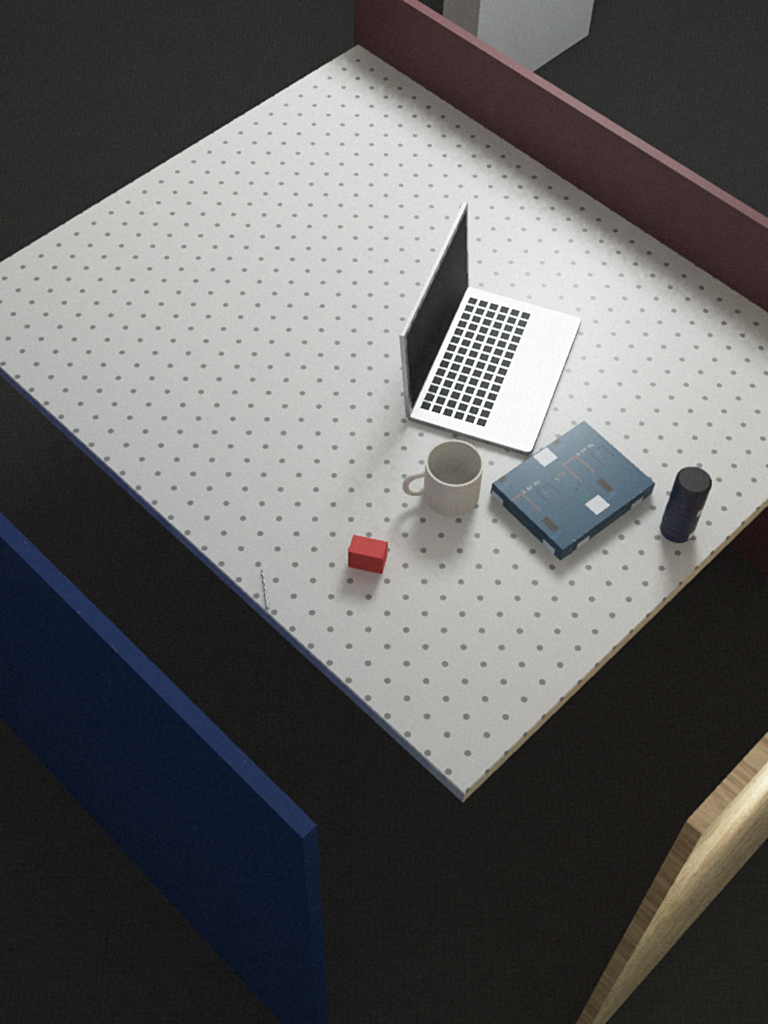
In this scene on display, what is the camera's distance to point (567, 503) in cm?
207.5

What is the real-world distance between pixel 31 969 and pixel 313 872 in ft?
3.45

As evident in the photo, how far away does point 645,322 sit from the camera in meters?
2.33

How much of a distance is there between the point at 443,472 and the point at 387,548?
0.597 ft

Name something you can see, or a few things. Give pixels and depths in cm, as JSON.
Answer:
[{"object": "box", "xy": [572, 489], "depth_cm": 209.0}, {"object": "laptop", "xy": [480, 355], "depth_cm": 226.1}]

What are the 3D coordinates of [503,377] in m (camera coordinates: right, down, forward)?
(0.197, -0.222, 2.235)

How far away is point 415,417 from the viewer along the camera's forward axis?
218.6cm

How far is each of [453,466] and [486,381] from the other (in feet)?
0.61

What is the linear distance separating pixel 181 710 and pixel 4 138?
2.47 m

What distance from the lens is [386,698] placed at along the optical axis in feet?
6.28

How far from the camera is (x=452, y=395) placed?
7.256 ft

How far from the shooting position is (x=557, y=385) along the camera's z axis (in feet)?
7.34

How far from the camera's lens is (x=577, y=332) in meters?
2.30

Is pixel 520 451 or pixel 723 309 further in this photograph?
pixel 723 309

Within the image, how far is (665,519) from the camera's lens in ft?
6.72

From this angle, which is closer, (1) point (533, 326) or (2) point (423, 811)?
(1) point (533, 326)

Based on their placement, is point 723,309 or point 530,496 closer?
point 530,496

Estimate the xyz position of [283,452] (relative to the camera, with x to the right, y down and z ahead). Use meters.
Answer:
(-0.160, -0.095, 2.156)
